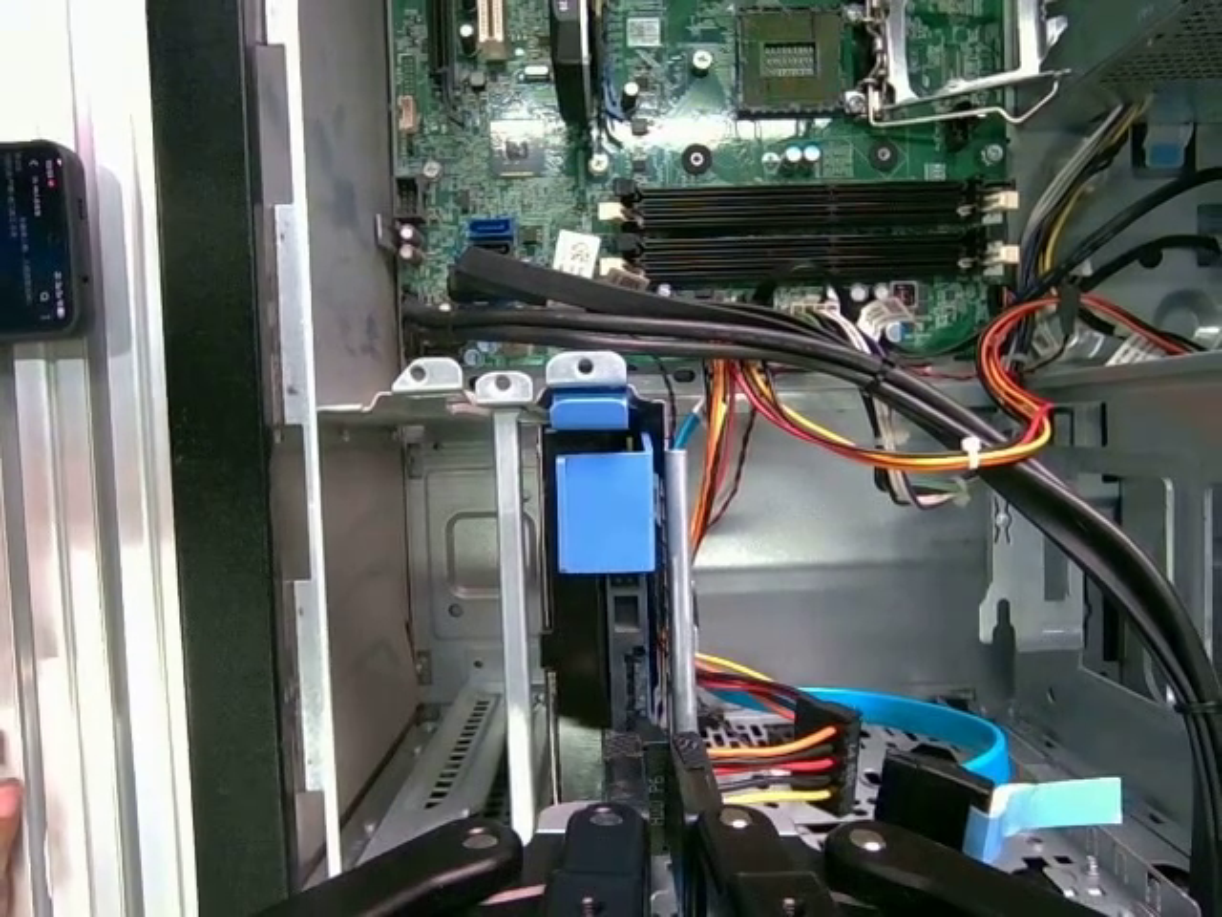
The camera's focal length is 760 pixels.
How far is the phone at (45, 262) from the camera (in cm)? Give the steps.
Real span ≈ 7.9 cm
Endpoints: (45, 142), (45, 339)
Apparent span = 339 - 142 = 197 px
Depth = focal length × real span / apparent span = 760 × 7.9 / 197 = 30.5 cm
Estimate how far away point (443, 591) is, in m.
0.320
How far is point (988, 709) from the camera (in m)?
0.320
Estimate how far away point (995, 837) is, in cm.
12.7
